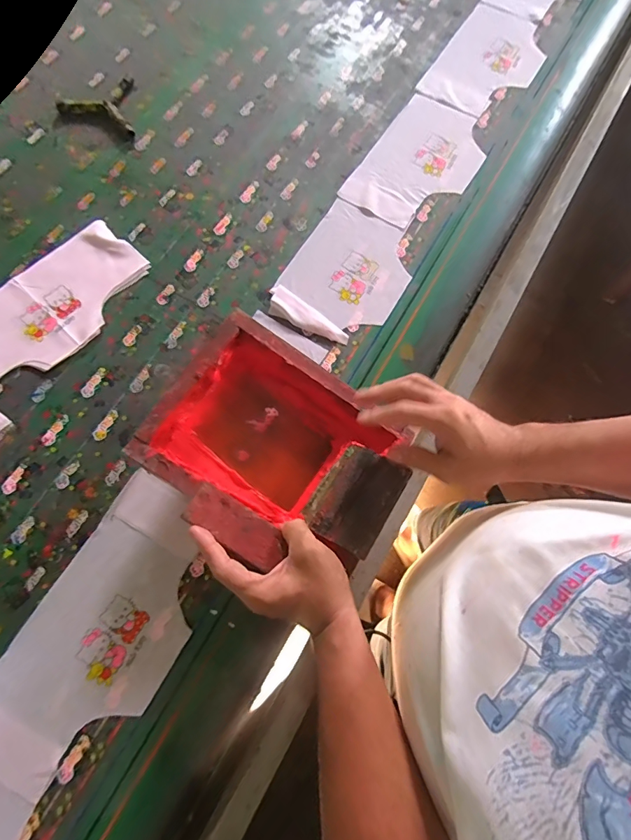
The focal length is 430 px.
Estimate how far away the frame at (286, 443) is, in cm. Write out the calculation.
Opposite edges: (176, 381), (379, 535)
True size ≈ 29.2 cm
Size in the image = √((379 - 176)² + (535 - 381)²) = 255 px
Depth = focal length · true size / size in the image = 430 · 29.2 / 255 = 49.2 cm
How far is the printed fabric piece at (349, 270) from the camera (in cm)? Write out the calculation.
Opposite edges: (377, 218), (302, 331)
True size ≈ 19.8 cm
Size in the image = √((377 - 302)² + (331 - 218)²) = 136 px
Depth = focal length · true size / size in the image = 430 · 19.8 / 136 = 62.6 cm
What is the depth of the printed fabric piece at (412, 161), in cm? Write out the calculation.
Opposite edges: (462, 113), (379, 218)
True size ≈ 21.8 cm
Size in the image = √((462 - 379)² + (218 - 113)²) = 134 px
Depth = focal length · true size / size in the image = 430 · 21.8 / 134 = 70.0 cm
